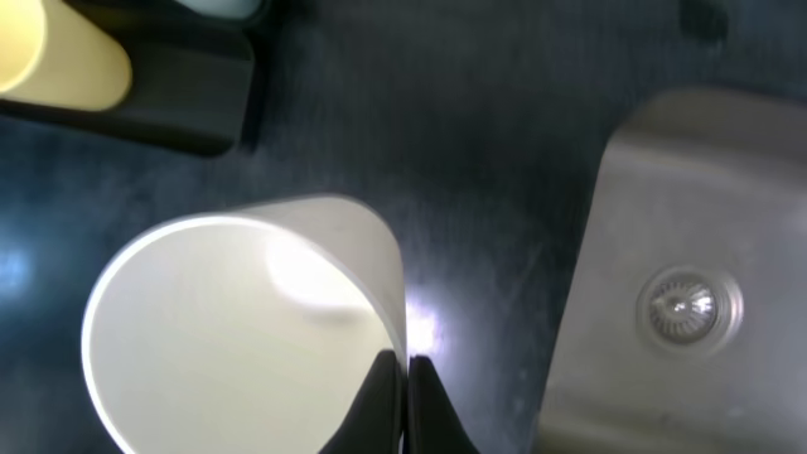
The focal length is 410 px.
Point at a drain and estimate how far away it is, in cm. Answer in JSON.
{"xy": [690, 300], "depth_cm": 30.6}
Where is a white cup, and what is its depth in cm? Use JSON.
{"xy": [245, 315], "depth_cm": 14.2}
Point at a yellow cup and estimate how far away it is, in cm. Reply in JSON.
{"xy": [66, 67], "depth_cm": 25.3}
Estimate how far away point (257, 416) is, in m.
0.124
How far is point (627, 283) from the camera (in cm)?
30.7
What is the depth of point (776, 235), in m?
0.301
